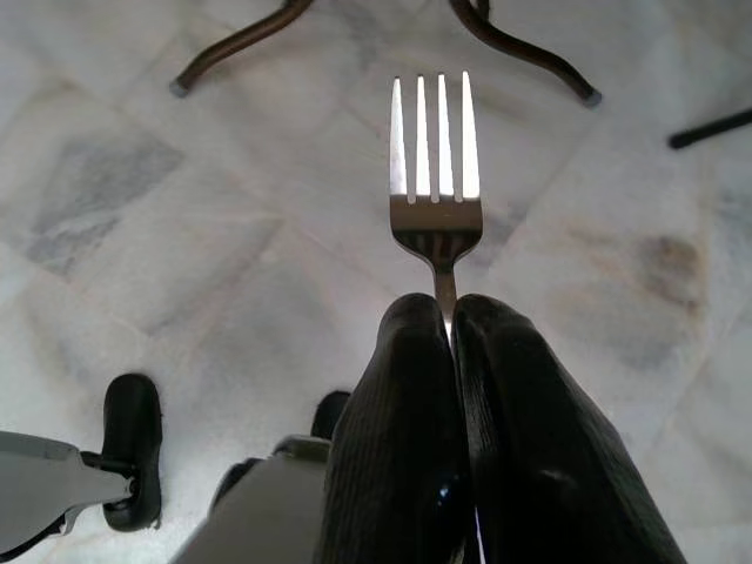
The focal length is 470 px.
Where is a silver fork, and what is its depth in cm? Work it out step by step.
Pixel: (440, 229)
Edges: (390, 209), (479, 202)
Apparent size = √((479 − 390)² + (209 − 202)²) = 89 px
Actual size ≈ 2.3 cm
Distance from the camera = focal length × actual size / apparent size = 470 × 2.3 / 89 = 12.1 cm
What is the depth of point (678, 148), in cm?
73.7
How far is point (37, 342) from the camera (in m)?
0.652
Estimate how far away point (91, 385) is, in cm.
64.0
